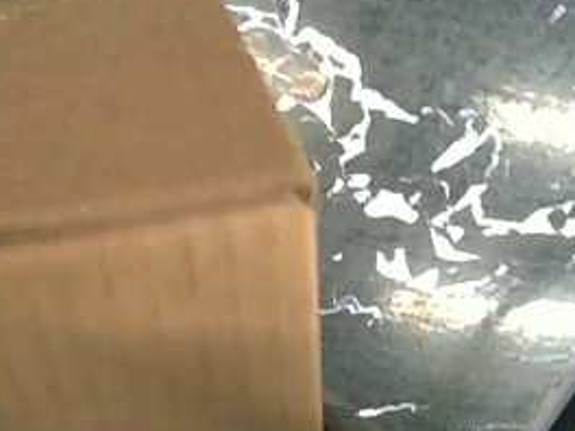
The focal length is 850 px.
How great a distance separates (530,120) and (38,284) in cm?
16.0

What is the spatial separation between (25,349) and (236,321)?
0.070 ft

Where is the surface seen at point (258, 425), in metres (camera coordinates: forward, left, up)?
(0.094, 0.003, -0.023)

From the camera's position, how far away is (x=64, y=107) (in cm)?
9.4

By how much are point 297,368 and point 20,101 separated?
0.044 metres

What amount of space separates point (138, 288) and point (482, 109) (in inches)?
5.62

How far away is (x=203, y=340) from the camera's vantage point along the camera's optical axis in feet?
0.280

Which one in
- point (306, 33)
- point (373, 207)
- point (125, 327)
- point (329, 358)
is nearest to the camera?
point (125, 327)

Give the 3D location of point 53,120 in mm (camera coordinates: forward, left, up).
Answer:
(92, 26, 10)

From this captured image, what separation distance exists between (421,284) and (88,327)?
0.159 m

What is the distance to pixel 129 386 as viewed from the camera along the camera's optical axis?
0.284ft

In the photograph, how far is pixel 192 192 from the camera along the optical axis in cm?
7.9

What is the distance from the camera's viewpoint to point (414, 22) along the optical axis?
0.619 ft

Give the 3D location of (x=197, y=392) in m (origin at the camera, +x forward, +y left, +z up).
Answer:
(0.089, 0.010, -0.019)

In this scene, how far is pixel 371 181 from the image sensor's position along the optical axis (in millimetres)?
207

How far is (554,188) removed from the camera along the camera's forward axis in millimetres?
229

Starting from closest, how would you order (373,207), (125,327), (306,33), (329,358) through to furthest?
1. (125,327)
2. (306,33)
3. (373,207)
4. (329,358)

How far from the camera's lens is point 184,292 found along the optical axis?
0.082 m

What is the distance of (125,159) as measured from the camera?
0.275 ft

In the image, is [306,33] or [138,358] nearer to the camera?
[138,358]

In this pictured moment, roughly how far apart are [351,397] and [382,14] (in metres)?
0.111

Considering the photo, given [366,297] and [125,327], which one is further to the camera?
[366,297]

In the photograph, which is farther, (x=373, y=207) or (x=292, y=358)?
(x=373, y=207)
